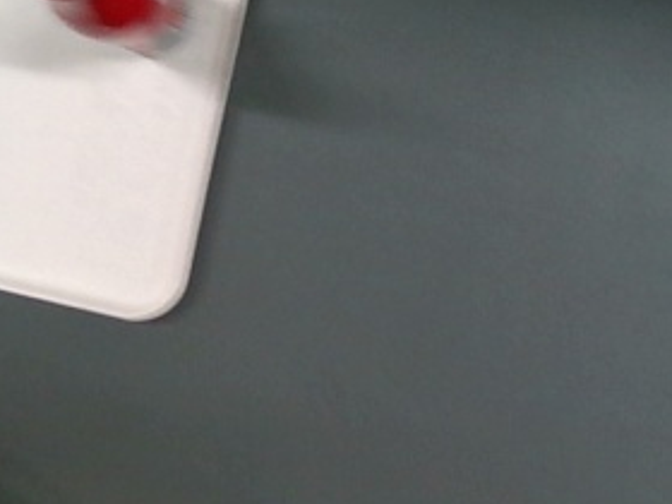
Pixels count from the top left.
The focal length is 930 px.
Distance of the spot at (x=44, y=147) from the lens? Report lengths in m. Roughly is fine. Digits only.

0.58

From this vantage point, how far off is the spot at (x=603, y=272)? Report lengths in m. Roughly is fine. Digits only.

0.58

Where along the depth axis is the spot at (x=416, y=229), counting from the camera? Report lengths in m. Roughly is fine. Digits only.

0.58

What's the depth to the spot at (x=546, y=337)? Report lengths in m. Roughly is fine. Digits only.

0.59

